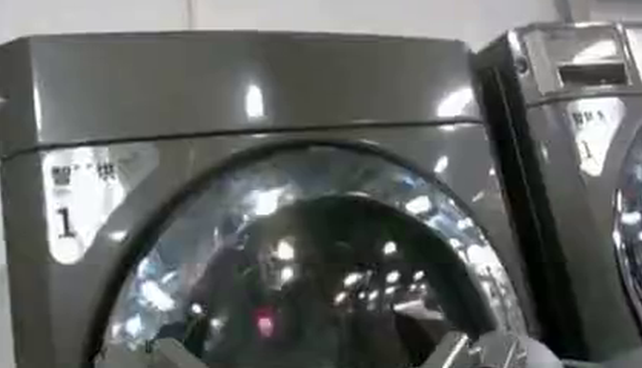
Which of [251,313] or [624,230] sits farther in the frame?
[624,230]

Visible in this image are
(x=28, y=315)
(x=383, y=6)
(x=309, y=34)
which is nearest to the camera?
(x=28, y=315)

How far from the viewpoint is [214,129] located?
58.8 centimetres

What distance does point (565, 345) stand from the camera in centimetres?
78.1

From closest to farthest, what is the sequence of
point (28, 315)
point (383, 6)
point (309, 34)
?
point (28, 315) → point (309, 34) → point (383, 6)

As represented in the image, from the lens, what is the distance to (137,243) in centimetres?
53.2

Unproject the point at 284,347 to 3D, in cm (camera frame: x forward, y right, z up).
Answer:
(59.7, -4.4, -19.6)

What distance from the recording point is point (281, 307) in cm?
60.8

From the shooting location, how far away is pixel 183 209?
558mm

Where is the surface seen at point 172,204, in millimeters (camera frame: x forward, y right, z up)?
(554, -165, -23)

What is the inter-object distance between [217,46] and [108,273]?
298 mm

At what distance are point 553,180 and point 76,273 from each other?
69.2cm

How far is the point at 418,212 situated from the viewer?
0.67 m

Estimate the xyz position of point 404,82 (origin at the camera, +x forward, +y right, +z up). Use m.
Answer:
(0.721, 0.114, 0.140)

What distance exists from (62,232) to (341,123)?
0.35 metres

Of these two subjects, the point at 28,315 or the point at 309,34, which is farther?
the point at 309,34

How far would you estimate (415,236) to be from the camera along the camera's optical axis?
0.66 metres

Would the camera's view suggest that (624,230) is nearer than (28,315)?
No

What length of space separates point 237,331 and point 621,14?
8.103 ft

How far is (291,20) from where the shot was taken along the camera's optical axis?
66.87 inches

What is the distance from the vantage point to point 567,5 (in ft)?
7.56

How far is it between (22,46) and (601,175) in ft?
2.73

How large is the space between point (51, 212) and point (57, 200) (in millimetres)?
14
